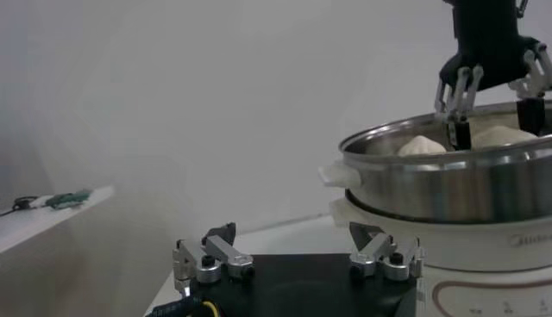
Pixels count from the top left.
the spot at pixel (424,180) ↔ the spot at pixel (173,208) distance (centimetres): 63.2
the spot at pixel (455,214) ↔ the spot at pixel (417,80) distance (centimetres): 48.0
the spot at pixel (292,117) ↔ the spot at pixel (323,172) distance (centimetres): 31.8
